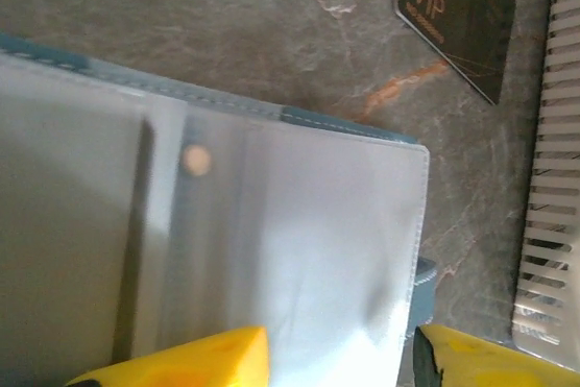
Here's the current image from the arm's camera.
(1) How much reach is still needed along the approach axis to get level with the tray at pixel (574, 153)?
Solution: approximately 13.4 cm
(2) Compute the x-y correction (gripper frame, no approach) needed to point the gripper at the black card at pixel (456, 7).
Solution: right by 4.8 cm / up by 6.9 cm
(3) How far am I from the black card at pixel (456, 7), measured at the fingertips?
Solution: approximately 13.9 cm
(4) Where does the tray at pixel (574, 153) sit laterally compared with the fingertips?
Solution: right by 12.5 cm
